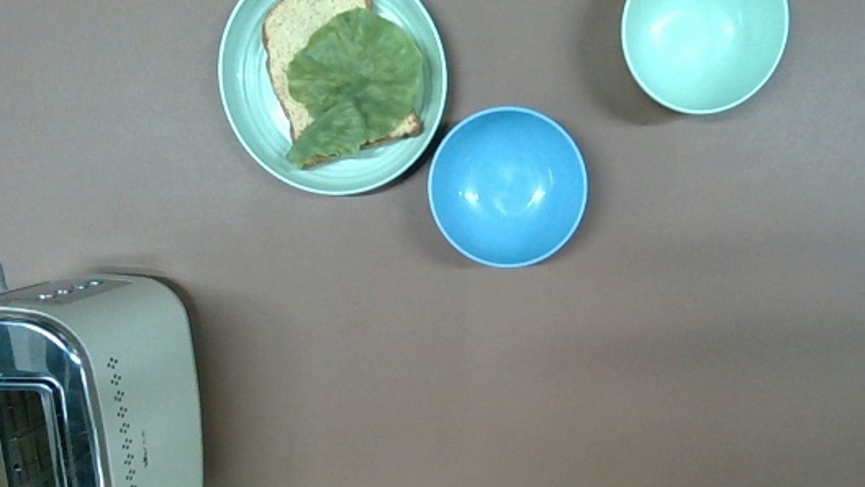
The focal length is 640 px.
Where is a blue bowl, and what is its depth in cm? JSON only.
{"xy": [507, 174], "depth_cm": 57.7}
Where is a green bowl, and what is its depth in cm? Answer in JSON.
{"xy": [706, 7], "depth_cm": 54.5}
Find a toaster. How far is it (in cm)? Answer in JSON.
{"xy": [77, 387], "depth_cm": 45.2}
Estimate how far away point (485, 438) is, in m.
0.644
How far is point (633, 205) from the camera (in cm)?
59.5
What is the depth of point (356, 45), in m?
0.539
